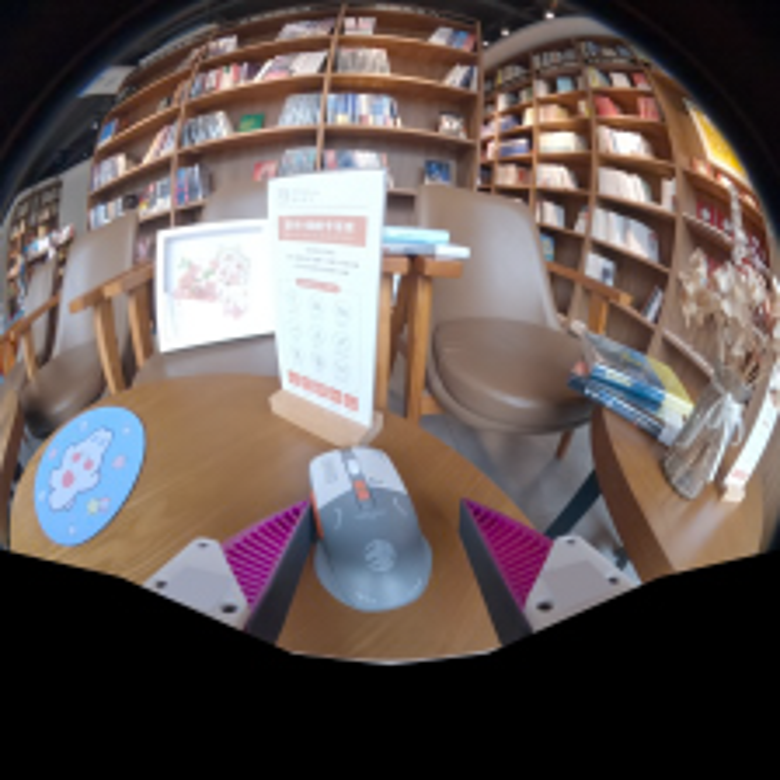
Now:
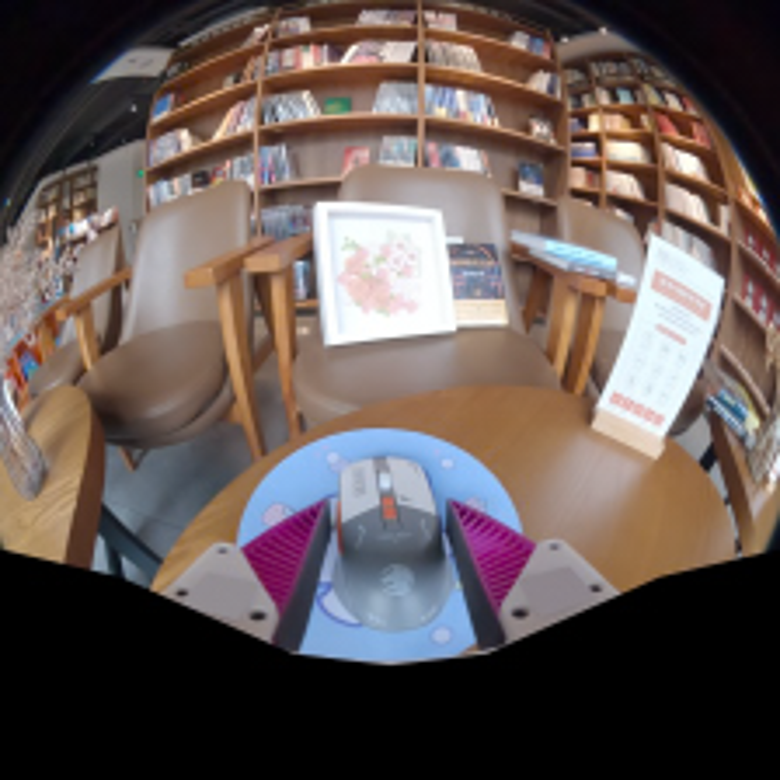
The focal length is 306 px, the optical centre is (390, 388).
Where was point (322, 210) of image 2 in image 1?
[160, 237]
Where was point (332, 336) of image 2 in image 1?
[165, 344]
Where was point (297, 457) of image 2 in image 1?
[72, 425]
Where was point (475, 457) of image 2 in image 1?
[146, 430]
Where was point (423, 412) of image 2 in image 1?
[142, 397]
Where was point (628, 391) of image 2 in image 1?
[301, 367]
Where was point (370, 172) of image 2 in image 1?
[227, 191]
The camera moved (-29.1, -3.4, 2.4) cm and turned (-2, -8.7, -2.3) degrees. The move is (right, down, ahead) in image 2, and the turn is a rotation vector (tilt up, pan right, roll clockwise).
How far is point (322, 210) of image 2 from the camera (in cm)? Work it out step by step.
Same point in image 1: (160, 237)
Lens distortion: too large to triangulate
Estimated depth ≈ 50.0 cm
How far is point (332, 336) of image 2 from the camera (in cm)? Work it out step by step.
Same point in image 1: (165, 344)
Lens distortion: too large to triangulate
Estimated depth ≈ 56.1 cm
